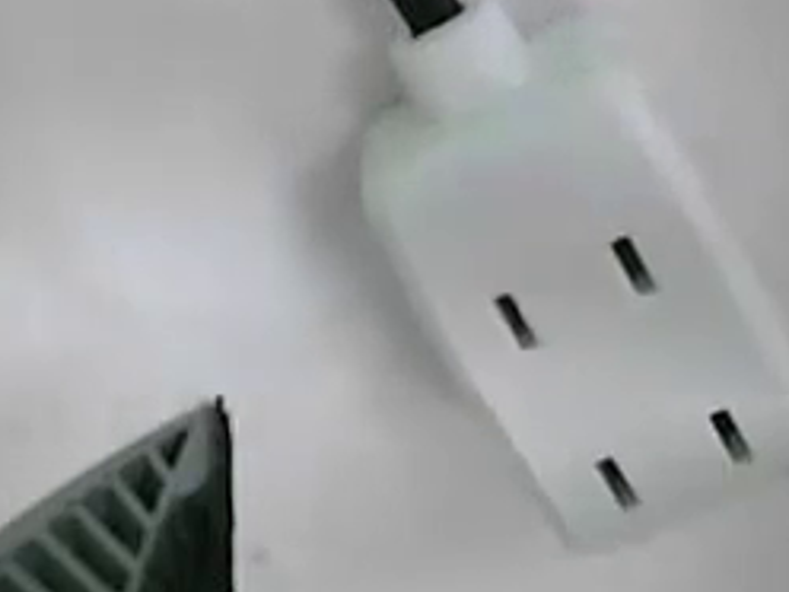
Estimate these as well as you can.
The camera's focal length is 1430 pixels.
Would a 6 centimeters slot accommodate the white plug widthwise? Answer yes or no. Yes.
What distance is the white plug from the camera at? Depth: 14.6 centimeters.
